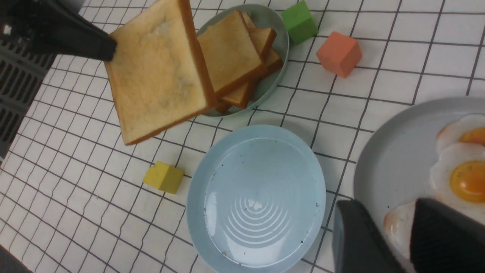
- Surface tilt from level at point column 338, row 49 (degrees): 0 degrees
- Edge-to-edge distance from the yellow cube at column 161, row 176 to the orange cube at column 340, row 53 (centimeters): 24.1 cm
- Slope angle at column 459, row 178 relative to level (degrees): 16 degrees
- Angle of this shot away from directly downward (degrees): 36 degrees
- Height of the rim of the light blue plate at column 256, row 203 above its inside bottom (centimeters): 1.4 cm
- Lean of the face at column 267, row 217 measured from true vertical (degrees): 89 degrees
